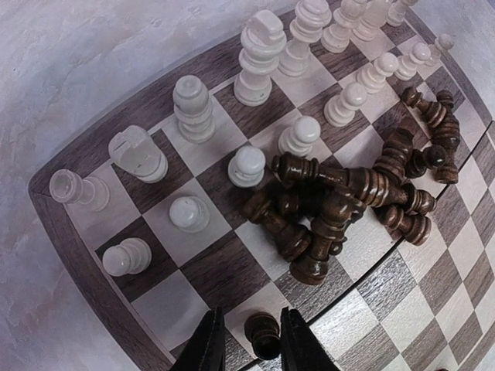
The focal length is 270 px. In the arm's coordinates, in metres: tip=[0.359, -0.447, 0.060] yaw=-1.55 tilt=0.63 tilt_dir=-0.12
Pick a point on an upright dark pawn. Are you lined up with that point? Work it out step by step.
Upright dark pawn: at (263, 336)
Where the gripper would land, going straight down: (246, 305)
Gap right in the picture ≈ 0.005 m
Gap up in the picture ≈ -0.007 m
Picture right, in the arm's axes = (cos(yaw), sin(yaw)) = (cos(-1.55), sin(-1.55)) = (0.021, -1.000)
Picture up, in the arm's axes = (-sin(yaw), cos(yaw)) = (1.000, 0.021)
Move = gap right × picture right + gap up × picture up = 0.005 × (0.021, -1.000) + (-0.007) × (1.000, 0.021) = (-0.007, -0.005) m
Goal = tip + move = (0.359, -0.447) + (-0.007, -0.005) = (0.352, -0.452) m
Length of the move = √((-0.007)² + (-0.005)²) = 0.009 m
Lined up (within 0.02 m)? 0.009 < 0.02, so yes
